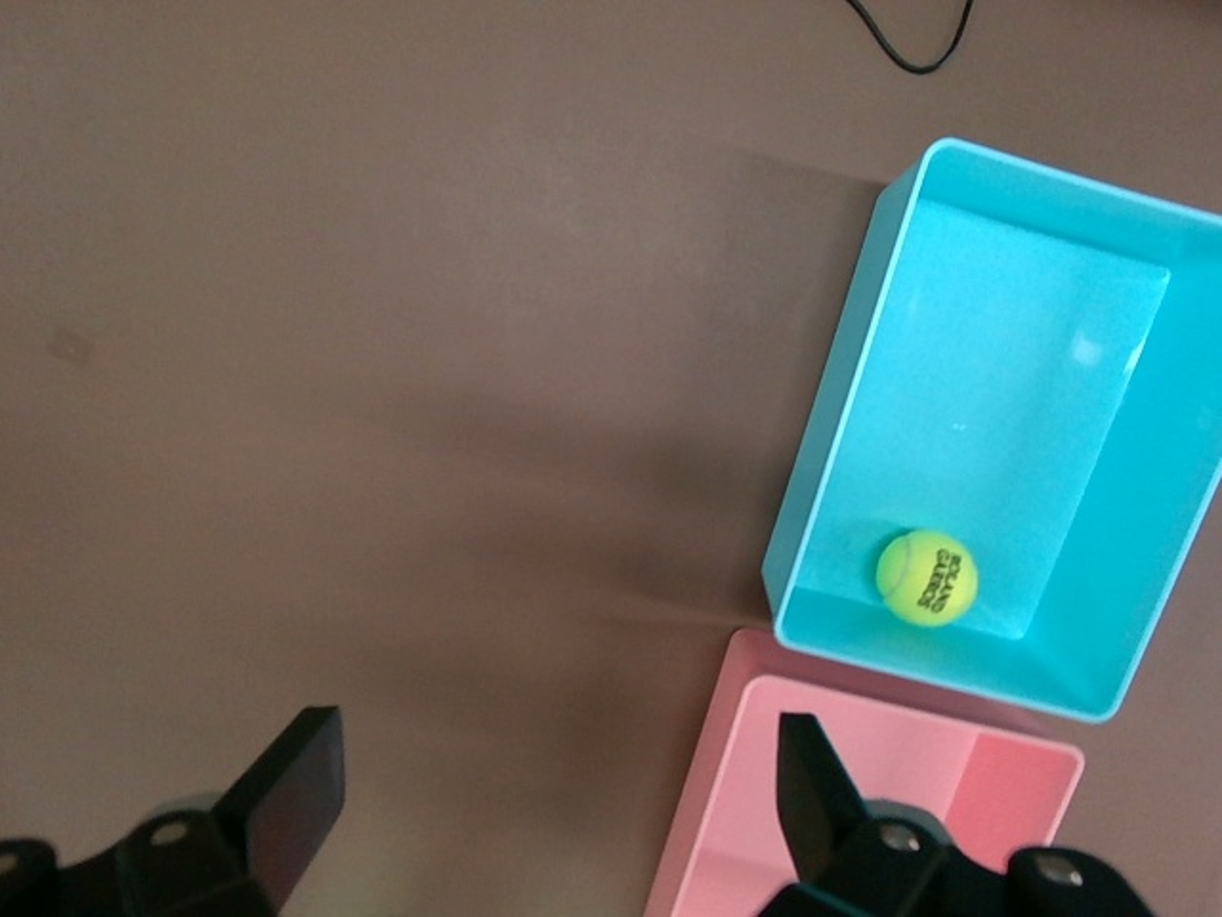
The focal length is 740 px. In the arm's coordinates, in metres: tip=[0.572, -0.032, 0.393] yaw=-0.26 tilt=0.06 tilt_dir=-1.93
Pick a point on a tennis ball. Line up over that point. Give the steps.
Tennis ball: at (927, 577)
Where the gripper would land: (598, 450)
Error right in the image ≈ 0.236 m
Error up in the image ≈ -0.088 m
Image right, in the arm's axes = (cos(yaw), sin(yaw)) = (cos(-0.26), sin(-0.26)) = (0.966, -0.257)
Image up, in the arm's axes = (-sin(yaw), cos(yaw)) = (0.257, 0.966)
Move = error right × image right + error up × image up = 0.236 × (0.966, -0.257) + (-0.088) × (0.257, 0.966) = (0.205, -0.146) m
Target = tip + move = (0.572, -0.032) + (0.205, -0.146) = (0.777, -0.178) m
Length of the move = √(0.205² + (-0.146)²) = 0.252 m
Lined up before the move (within 0.02 m)? 0.252 ≥ 0.02, so no
